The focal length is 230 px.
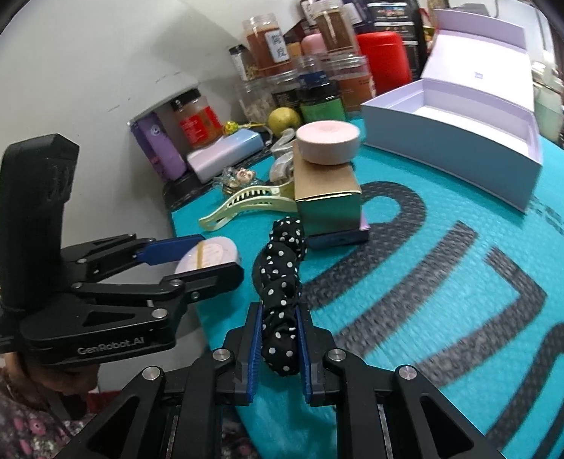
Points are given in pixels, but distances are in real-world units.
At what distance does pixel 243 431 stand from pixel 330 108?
381 millimetres

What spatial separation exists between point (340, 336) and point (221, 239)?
11.1 centimetres

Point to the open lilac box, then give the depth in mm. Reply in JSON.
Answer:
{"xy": [454, 140], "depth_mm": 174}

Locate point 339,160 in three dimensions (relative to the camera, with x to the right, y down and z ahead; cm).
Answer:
(4.2, -5.1, 16.3)

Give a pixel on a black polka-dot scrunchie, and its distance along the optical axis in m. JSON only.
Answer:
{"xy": [282, 280], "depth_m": 0.118}

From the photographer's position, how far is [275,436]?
0.093m

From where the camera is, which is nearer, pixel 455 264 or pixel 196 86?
pixel 455 264

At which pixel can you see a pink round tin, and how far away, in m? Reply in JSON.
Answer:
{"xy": [327, 140], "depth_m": 0.155}

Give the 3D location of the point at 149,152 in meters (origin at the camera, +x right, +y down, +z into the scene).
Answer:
(-0.236, -0.143, 0.354)

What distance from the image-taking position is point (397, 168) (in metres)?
0.230

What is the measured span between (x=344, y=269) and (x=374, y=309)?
40 millimetres

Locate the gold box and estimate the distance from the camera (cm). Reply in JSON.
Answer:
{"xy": [327, 195], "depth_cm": 14.9}

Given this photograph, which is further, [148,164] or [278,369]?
[148,164]

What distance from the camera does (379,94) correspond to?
0.352 meters

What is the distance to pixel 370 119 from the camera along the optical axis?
24.8 centimetres

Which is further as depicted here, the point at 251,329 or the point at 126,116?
the point at 126,116

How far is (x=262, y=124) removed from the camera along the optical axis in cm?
40.4

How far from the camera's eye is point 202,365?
64 millimetres

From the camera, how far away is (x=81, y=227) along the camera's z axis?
36.3 centimetres

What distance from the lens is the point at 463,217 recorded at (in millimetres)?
159

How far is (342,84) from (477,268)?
332 mm
